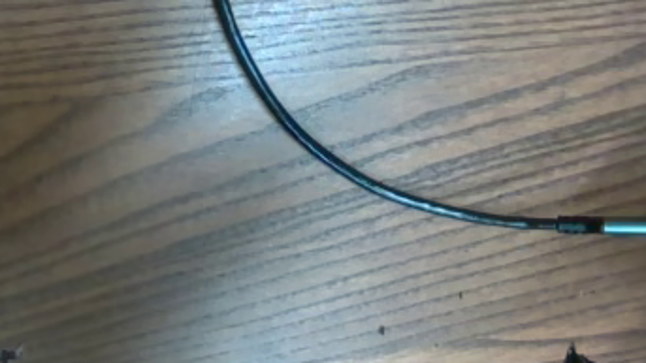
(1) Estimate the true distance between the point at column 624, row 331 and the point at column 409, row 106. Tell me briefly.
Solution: Roughly 15 centimeters in a straight line.
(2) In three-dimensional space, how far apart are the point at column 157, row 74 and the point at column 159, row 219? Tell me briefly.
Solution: Roughly 6 centimeters.
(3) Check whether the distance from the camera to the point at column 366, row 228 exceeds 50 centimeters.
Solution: no
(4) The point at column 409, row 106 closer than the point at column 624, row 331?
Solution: yes
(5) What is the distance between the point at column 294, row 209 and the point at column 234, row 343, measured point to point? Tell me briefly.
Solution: Somewhere around 6 centimeters.
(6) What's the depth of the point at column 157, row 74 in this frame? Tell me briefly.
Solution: Roughly 22 centimeters.
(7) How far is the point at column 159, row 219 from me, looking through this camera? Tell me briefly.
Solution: Somewhere near 23 centimeters.
